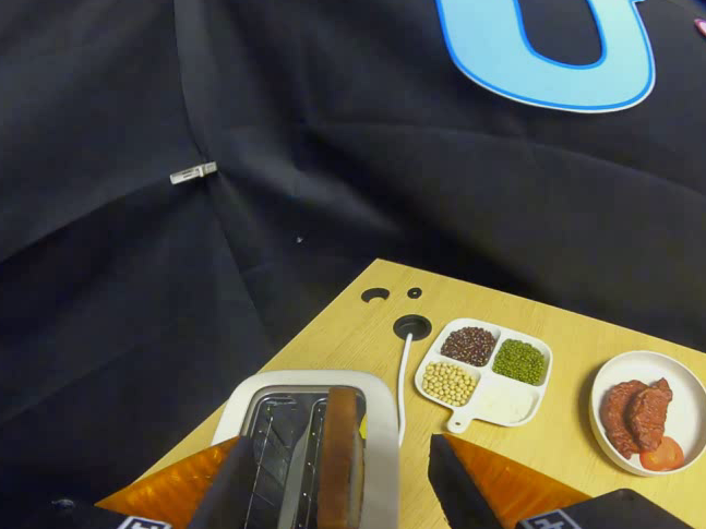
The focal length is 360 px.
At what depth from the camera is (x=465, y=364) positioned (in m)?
0.396

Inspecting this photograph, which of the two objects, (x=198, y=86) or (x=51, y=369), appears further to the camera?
(x=198, y=86)

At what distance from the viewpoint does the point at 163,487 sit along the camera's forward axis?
8.2 centimetres

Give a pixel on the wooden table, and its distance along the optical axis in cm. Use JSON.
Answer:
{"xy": [575, 444], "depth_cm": 28.8}

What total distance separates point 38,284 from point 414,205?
2.261ft

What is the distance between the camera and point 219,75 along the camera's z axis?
0.601m

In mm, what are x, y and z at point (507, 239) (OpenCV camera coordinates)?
(250, -52, 543)

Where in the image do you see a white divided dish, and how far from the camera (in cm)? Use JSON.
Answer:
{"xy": [504, 406], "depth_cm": 34.2}

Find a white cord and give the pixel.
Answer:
[403,379]

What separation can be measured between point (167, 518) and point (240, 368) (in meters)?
0.905

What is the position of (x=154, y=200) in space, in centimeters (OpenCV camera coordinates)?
(-38.9, -15.8, 62.4)

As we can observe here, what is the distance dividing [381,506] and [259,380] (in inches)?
5.51

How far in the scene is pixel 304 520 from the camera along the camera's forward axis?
14.5cm

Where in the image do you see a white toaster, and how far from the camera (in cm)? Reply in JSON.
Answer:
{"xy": [374, 509], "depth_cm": 14.4}

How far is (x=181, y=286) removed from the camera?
2.366 feet

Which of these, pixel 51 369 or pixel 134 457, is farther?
pixel 134 457

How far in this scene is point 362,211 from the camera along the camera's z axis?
2.234ft

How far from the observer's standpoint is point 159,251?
66.3 centimetres

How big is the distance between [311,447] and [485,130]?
0.499 m

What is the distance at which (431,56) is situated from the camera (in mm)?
433

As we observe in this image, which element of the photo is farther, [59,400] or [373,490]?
[59,400]

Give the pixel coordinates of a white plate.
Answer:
(690,422)
